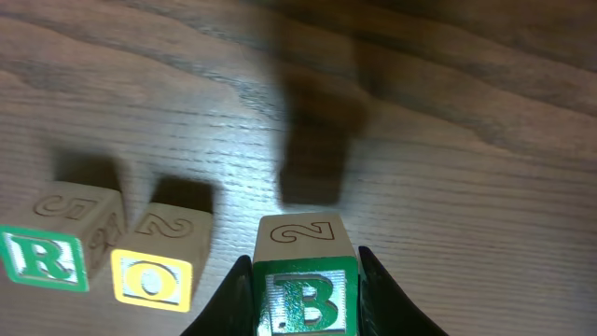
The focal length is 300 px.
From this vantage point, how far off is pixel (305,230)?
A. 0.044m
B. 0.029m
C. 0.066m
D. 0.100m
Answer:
D.
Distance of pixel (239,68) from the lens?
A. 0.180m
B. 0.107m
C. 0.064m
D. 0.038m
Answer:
B.
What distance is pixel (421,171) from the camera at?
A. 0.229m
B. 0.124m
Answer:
B.
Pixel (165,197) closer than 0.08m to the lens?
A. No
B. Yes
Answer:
A.
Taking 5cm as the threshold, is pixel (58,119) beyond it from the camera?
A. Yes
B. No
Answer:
A.
